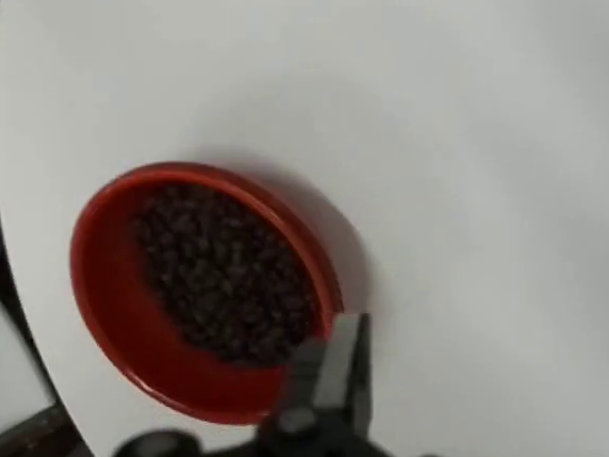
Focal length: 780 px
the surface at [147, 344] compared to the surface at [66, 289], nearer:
The surface at [147, 344]
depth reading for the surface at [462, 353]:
18.6 in
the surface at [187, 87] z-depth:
19.1 in
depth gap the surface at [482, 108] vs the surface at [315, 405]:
11.2 in
